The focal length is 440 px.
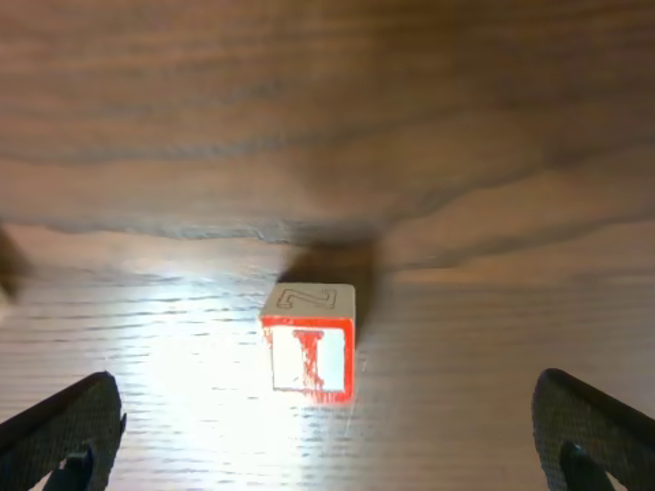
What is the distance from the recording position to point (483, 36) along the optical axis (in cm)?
13.9

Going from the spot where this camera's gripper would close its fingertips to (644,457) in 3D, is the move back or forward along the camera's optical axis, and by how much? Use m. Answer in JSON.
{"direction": "back", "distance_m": 0.033}

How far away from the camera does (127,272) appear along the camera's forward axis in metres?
0.17

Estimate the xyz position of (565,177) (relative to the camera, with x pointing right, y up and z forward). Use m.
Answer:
(0.080, 0.023, 0.149)

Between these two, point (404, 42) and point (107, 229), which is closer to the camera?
point (404, 42)

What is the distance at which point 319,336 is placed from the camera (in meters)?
0.14

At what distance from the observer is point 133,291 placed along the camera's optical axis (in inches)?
6.66

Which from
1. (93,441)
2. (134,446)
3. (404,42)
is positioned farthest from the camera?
(134,446)

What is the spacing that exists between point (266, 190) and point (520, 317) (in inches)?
4.03

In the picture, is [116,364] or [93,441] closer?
[93,441]

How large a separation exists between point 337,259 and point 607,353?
4.14 inches

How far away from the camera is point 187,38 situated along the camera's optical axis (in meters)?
0.14

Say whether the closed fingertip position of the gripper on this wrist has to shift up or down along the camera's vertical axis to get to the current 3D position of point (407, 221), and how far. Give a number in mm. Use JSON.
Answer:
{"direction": "up", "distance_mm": 43}

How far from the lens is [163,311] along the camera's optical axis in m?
0.17

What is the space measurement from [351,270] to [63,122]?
0.12 meters

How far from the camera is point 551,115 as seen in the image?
14.4cm

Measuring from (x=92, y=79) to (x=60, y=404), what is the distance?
0.386 feet

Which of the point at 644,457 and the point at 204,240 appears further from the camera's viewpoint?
the point at 204,240

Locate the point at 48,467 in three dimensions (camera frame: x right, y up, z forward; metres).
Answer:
(-0.047, -0.037, 0.073)

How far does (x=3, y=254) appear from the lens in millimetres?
169

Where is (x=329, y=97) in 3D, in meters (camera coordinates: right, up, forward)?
(0.001, 0.049, 0.147)

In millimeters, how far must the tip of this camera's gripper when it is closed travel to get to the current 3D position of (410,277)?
76

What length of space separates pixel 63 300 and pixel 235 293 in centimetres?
7.0

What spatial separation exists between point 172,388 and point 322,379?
7.5 cm

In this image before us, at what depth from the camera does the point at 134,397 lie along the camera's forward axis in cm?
18.1

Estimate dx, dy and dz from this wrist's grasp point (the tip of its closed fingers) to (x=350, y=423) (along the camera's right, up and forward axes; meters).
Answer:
(0.011, -0.037, 0.083)

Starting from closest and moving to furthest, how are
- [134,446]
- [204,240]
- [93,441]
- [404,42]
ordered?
1. [93,441]
2. [404,42]
3. [204,240]
4. [134,446]
